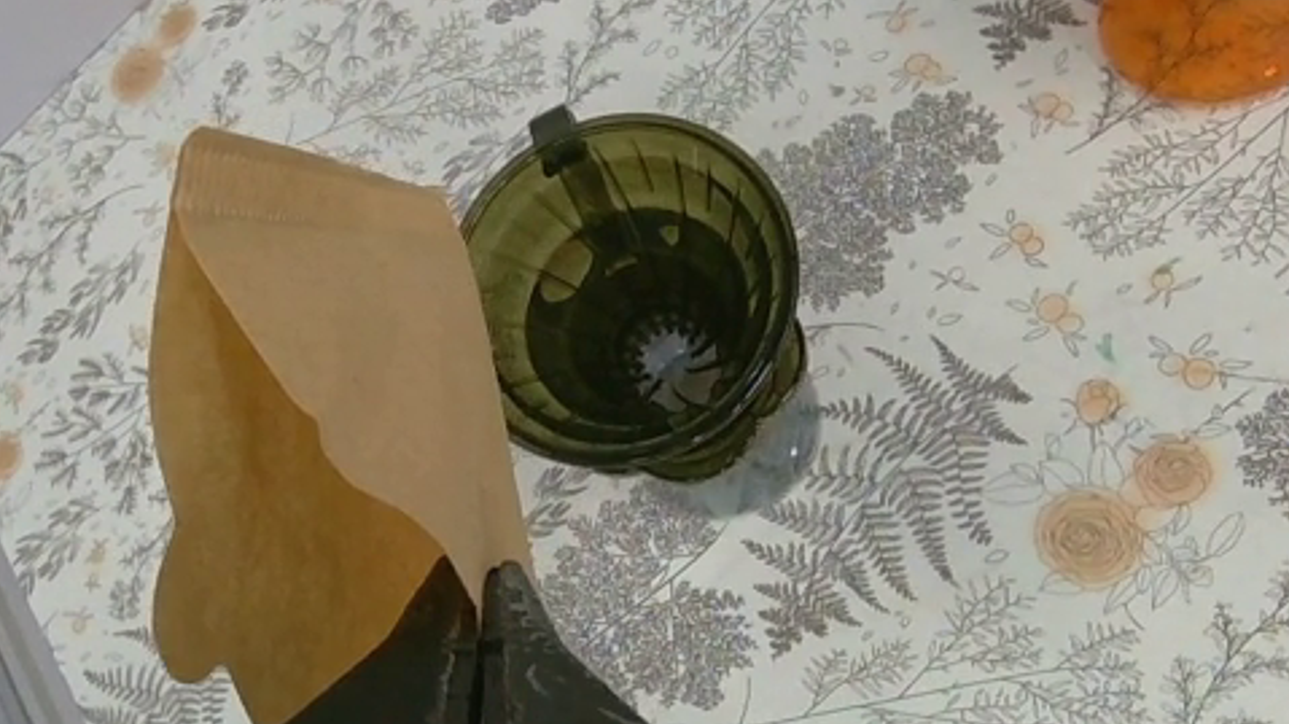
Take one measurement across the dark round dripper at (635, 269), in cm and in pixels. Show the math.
Physical span ~ 10.5 cm
Edge pixels: (635, 117), (635, 466)
Span in the image = 466 - 117 = 349 px
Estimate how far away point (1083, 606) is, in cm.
42.5
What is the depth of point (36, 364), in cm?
65.3
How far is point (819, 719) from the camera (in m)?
0.454
